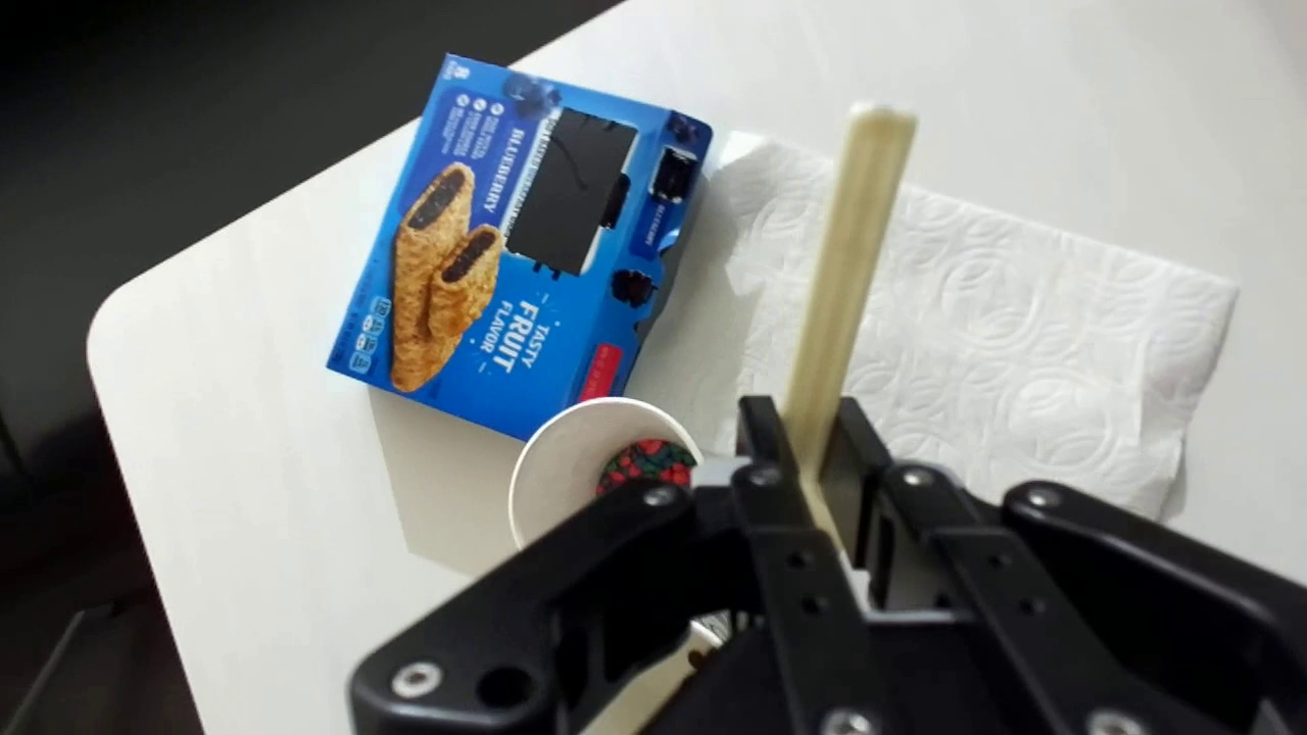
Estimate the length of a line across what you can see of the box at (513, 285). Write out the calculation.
Real size ~ 19.4 cm
Edges: (465, 418), (585, 89)
Size in the image = sqrt((585 - 465)**2 + (418 - 89)**2) = 350 px
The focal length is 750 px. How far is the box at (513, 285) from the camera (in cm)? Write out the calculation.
Depth = focal length * real size / size in the image = 750 * 19.4 / 350 = 41.6 cm
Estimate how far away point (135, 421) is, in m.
0.492
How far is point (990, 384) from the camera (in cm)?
39.6
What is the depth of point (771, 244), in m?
0.428
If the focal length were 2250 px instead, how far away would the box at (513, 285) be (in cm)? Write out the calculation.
Depth = focal length * real size / size in the image = 2250 * 19.4 / 350 = 124.7 cm
